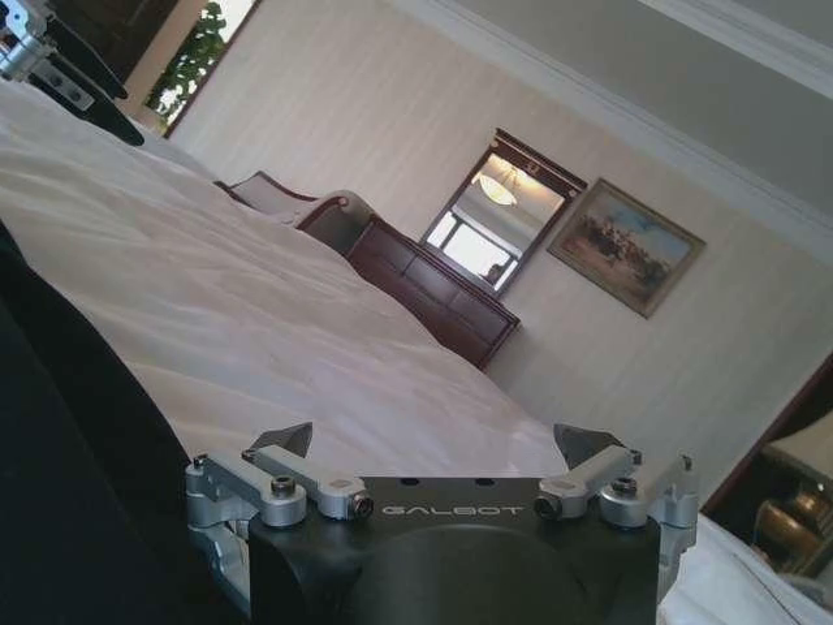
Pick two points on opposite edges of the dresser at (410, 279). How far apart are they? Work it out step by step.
True size ≈ 112.4 cm
Edge pixels: (357, 241), (500, 344)
Size in pixels = sqrt((500 - 357)^2 + (344 - 241)^2) = 176 px
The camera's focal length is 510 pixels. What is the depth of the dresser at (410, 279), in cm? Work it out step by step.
Distance from the camera = focal length * true size / size in pixels = 510 * 112.4 / 176 = 325.7 cm
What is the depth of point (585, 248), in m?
3.42
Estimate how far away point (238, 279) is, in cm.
58.2
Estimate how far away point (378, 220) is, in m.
3.27
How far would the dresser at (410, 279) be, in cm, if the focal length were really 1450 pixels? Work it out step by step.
Distance from the camera = focal length * true size / size in pixels = 1450 * 112.4 / 176 = 926.0 cm
